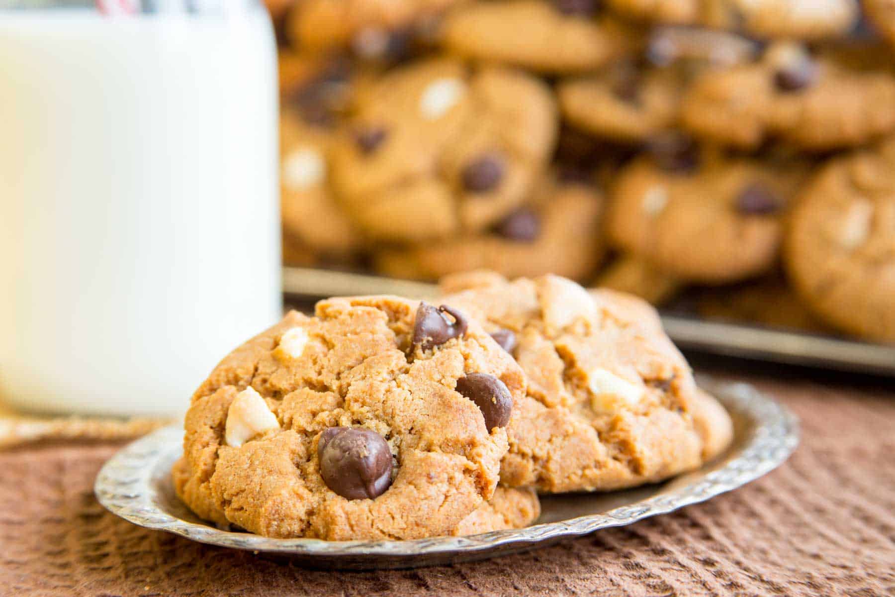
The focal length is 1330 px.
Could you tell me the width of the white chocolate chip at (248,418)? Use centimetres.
1.0 cm
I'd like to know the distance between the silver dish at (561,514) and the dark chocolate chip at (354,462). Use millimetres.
49 mm
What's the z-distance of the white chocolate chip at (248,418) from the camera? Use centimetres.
24.1 cm
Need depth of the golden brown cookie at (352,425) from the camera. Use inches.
9.3 in
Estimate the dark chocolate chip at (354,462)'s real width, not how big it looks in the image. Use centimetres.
1.4 cm
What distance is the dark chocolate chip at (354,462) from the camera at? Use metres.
0.223 m
